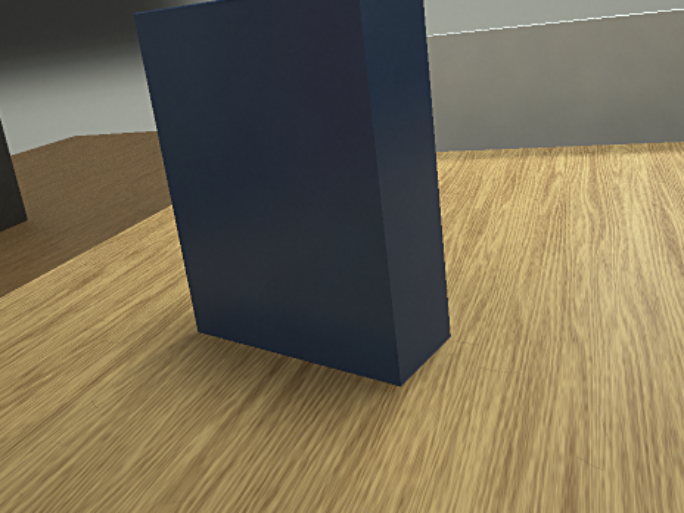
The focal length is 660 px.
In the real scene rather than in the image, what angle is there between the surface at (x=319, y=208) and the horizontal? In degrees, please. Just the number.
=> 90
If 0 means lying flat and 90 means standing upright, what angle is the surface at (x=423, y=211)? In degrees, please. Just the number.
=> 90
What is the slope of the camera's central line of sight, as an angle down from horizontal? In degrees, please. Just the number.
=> 21
